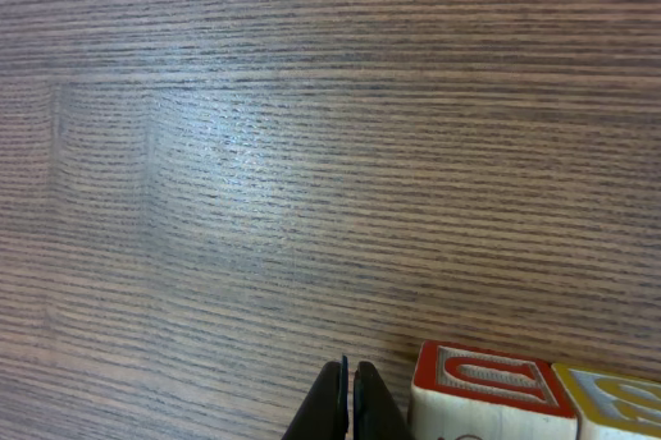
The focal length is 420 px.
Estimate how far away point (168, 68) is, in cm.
12.1
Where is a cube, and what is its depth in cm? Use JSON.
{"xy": [491, 411], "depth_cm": 7.6}
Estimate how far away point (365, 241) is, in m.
0.110
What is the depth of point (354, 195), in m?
0.110
